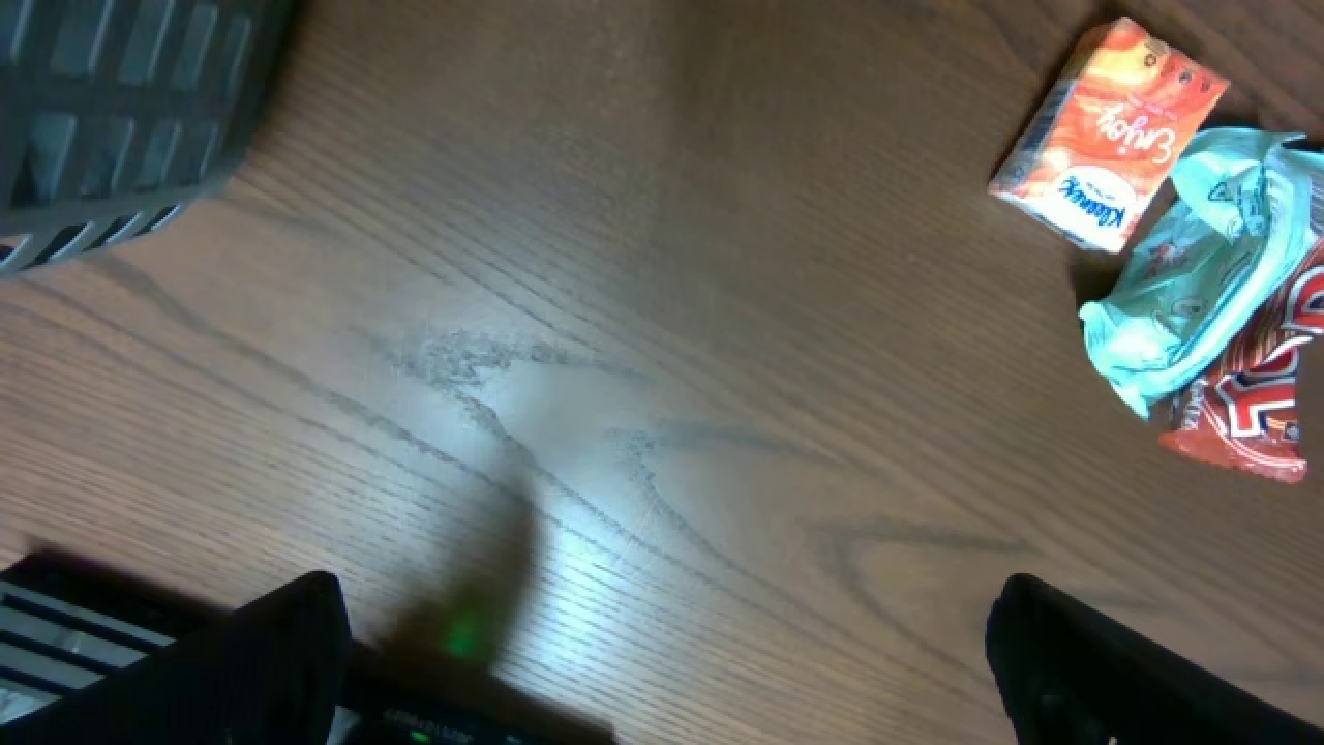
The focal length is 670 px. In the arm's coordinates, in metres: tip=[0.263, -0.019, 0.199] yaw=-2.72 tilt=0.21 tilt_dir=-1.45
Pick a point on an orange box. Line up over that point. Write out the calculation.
Orange box: pixel (1132, 96)
Going straight down, the gripper lands at: (634, 325)
Error right in the image ≈ 0.188 m
Error up in the image ≈ 0.096 m
Image right, in the arm's axes = (cos(yaw), sin(yaw)) = (cos(-2.72), sin(-2.72)) = (-0.912, -0.409)
Image up, in the arm's axes = (-sin(yaw), cos(yaw)) = (0.409, -0.912)
Move = error right × image right + error up × image up = 0.188 × (-0.912, -0.409) + 0.096 × (0.409, -0.912) = (-0.132, -0.164) m
Target = tip + move = (0.263, -0.019) + (-0.132, -0.164) = (0.131, -0.183) m
Length of the move = √((-0.132)² + (-0.164)²) = 0.211 m
Lined up before moving (within 0.02 m)? 0.211 ≥ 0.02, so no
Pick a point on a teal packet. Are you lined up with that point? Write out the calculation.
Teal packet: pixel (1229, 241)
Going straight down, the gripper lands at: (634, 325)
Error right in the image ≈ 0.238 m
Error up in the image ≈ 0.042 m
Image right, in the arm's axes = (cos(yaw), sin(yaw)) = (cos(-2.72), sin(-2.72)) = (-0.912, -0.409)
Image up, in the arm's axes = (-sin(yaw), cos(yaw)) = (0.409, -0.912)
Move = error right × image right + error up × image up = 0.238 × (-0.912, -0.409) + 0.042 × (0.409, -0.912) = (-0.200, -0.136) m
Target = tip + move = (0.263, -0.019) + (-0.200, -0.136) = (0.063, -0.155) m
Length of the move = √((-0.200)² + (-0.136)²) = 0.242 m
Lined up (within 0.02 m)? 0.242 ≥ 0.02, so no
